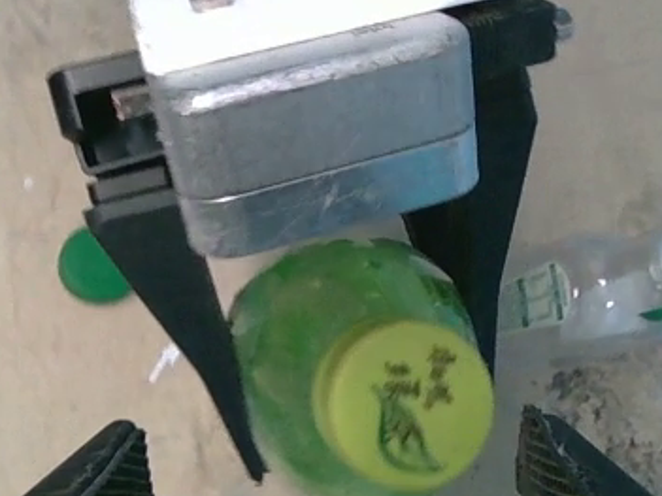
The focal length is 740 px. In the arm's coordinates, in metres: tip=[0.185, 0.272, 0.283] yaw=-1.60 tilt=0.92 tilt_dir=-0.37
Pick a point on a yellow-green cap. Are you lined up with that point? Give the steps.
Yellow-green cap: at (404, 404)
Going straight down, the gripper lands at: (92, 478)
Gap right in the picture ≈ 0.022 m
Gap up in the picture ≈ 0.010 m
Picture right, in the arm's axes = (cos(yaw), sin(yaw)) = (cos(-1.60), sin(-1.60)) = (-0.029, -1.000)
Picture up, in the arm's axes = (-sin(yaw), cos(yaw)) = (1.000, -0.029)
Move = gap right × picture right + gap up × picture up = 0.022 × (-0.029, -1.000) + 0.010 × (1.000, -0.029) = (0.009, -0.022) m
Goal = tip + move = (0.185, 0.272) + (0.009, -0.022) = (0.194, 0.250) m
Length of the move = √(0.009² + (-0.022)²) = 0.024 m
Lined up (within 0.02 m)? 0.024 ≥ 0.02, so no
